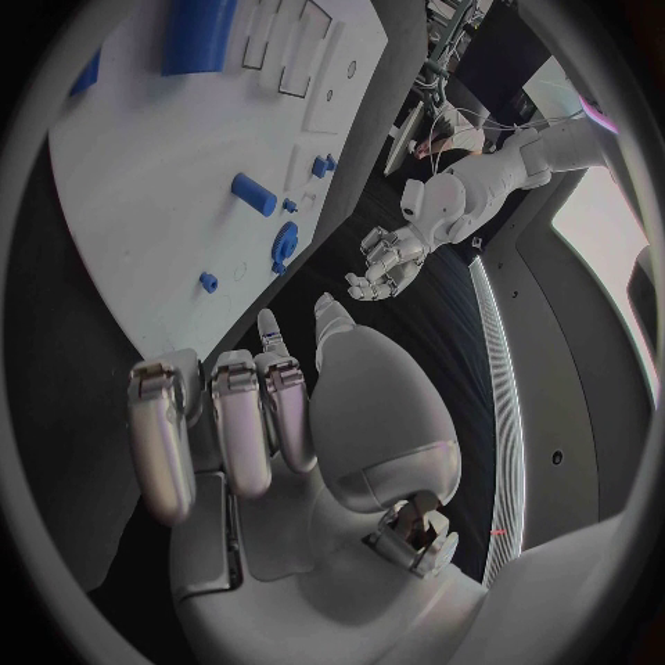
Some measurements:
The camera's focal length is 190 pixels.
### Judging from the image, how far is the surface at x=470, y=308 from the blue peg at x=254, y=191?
about 2.558 m

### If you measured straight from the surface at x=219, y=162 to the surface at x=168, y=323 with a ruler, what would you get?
about 0.114 m

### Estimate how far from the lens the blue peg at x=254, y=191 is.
about 0.121 m

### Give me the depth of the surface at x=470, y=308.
about 1.905 m

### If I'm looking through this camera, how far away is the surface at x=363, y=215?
about 1.511 m

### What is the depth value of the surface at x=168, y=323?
about 0.128 m

